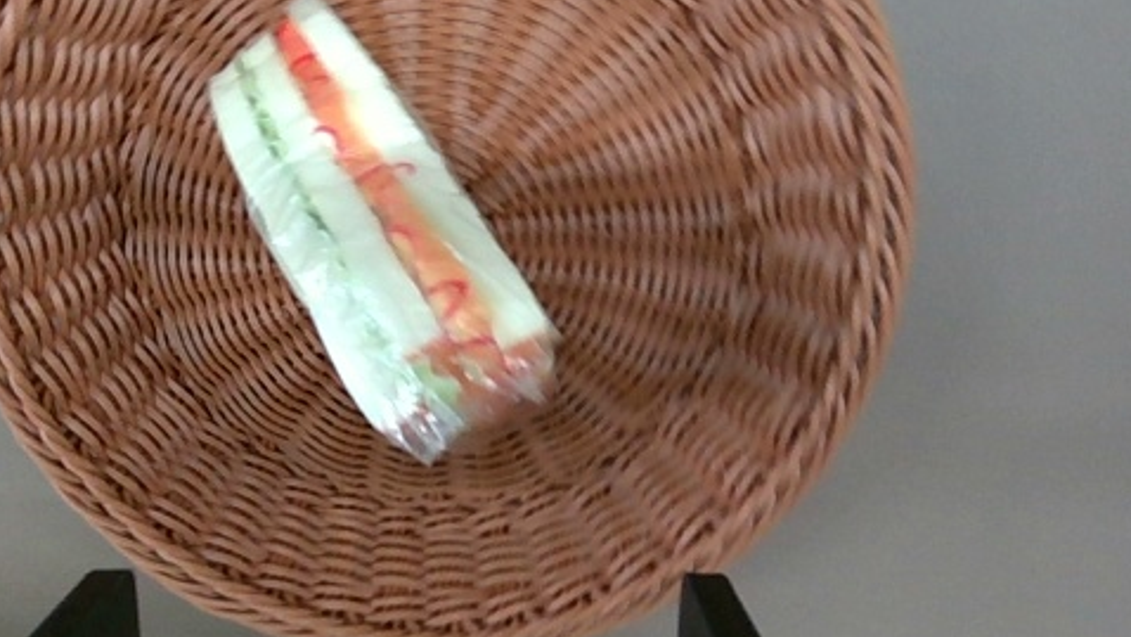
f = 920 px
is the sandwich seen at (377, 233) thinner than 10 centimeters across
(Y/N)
Y
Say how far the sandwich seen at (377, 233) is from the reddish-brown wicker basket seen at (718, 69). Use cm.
14.0
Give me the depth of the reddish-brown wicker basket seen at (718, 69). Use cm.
30.2
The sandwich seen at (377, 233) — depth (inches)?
9.0
